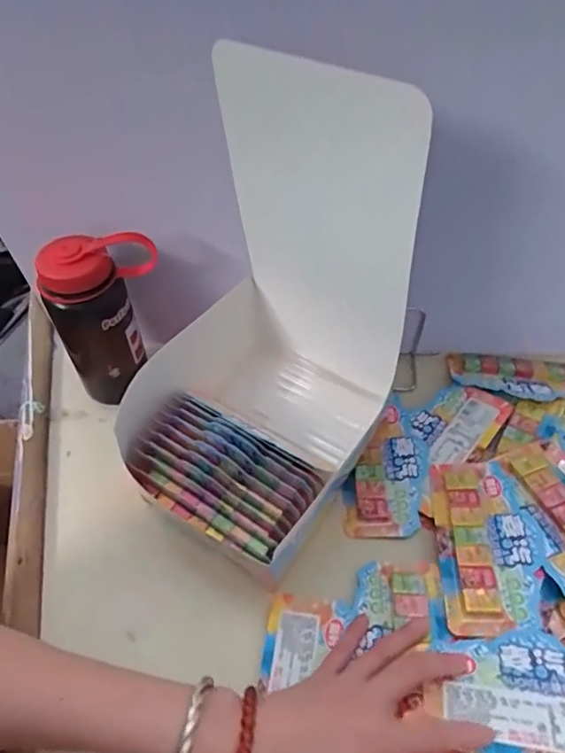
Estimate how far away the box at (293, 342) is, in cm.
37.9
